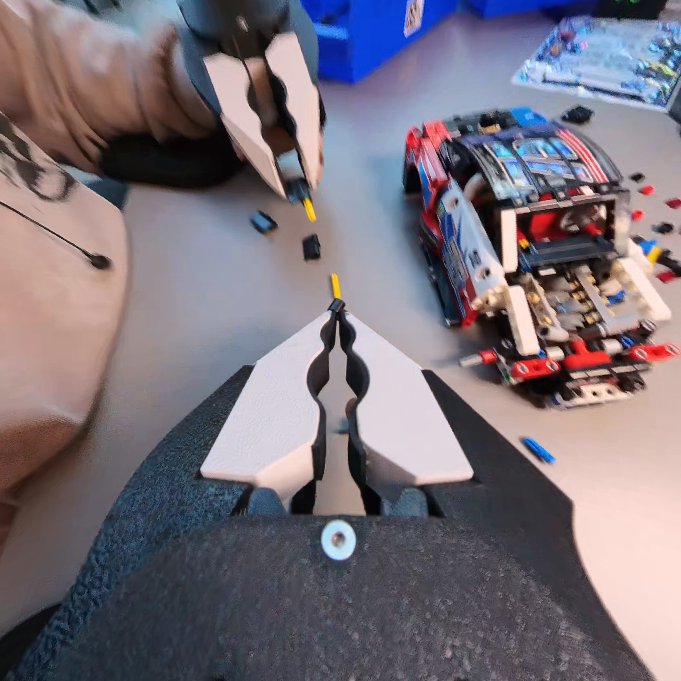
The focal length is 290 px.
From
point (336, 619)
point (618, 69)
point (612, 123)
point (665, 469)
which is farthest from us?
point (618, 69)

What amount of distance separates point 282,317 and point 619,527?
23.4 centimetres

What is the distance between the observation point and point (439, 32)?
0.429m

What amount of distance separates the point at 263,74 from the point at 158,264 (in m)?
0.179

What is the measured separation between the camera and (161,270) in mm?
263

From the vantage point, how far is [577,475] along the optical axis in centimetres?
15.8

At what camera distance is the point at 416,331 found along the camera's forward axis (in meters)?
0.209

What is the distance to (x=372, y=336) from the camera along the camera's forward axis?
11.2 cm

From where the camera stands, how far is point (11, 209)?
21.0 cm

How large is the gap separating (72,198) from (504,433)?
0.399 m

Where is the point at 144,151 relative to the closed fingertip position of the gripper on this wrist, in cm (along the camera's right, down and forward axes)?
(-21.8, -19.6, 16.5)

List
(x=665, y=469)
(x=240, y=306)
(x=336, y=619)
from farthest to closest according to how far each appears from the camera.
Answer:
(x=240, y=306) > (x=665, y=469) > (x=336, y=619)

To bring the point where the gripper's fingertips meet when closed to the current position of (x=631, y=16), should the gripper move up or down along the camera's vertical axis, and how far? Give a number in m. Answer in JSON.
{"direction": "up", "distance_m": 0.415}

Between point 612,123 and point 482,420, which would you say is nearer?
point 482,420

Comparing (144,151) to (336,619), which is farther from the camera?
(144,151)

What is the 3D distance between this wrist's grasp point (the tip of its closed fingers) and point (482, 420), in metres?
0.092

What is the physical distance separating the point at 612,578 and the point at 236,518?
190 millimetres

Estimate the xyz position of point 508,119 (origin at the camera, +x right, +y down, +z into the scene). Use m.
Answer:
(0.137, -0.181, 0.233)

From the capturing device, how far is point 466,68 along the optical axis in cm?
37.3

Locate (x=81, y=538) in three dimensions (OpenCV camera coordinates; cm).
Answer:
(-15.3, 11.7, 16.9)

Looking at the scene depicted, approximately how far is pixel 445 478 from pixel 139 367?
235mm

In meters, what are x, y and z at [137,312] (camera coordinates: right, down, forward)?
(-0.173, -0.024, 0.243)

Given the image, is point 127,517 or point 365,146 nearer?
point 127,517

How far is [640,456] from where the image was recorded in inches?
6.26

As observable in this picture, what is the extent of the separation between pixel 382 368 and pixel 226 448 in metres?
0.052

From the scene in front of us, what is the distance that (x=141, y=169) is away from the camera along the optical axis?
31.3 cm

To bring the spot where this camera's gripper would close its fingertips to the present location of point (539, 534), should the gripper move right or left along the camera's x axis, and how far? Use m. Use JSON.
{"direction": "right", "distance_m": 0.038}
